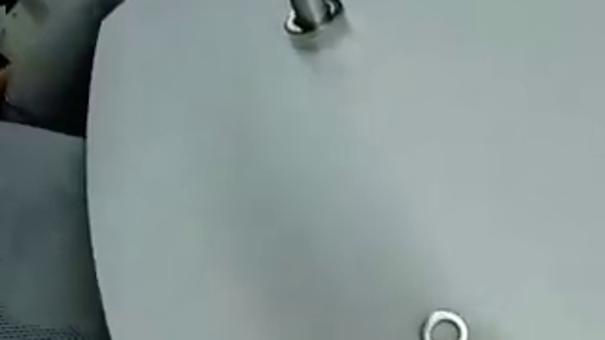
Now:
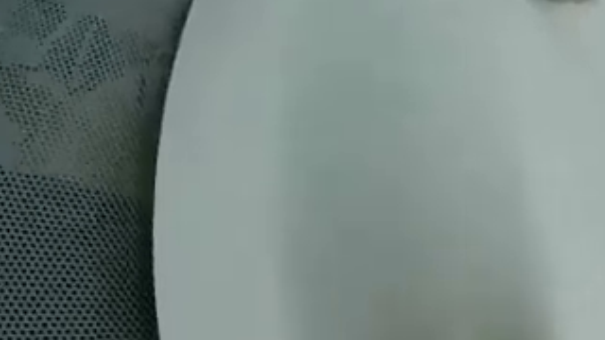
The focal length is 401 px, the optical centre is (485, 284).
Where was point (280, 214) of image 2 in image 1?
[182, 268]
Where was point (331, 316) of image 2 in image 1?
[229, 318]
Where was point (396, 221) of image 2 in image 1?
[250, 239]
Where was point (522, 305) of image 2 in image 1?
[343, 255]
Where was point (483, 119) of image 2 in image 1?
[287, 151]
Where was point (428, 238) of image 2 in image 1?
[272, 240]
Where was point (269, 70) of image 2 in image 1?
[151, 180]
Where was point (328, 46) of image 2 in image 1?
[183, 148]
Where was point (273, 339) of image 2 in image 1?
out of view
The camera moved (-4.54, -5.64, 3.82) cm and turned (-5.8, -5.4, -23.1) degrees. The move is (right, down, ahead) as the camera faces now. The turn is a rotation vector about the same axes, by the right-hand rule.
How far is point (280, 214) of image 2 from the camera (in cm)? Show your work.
Match in image 1: (182, 268)
Lens distortion: too large to triangulate
Depth by eye ≈ 13.3 cm
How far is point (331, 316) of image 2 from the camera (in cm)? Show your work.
Match in image 1: (229, 318)
Lens distortion: too large to triangulate
Depth by eye ≈ 13.0 cm
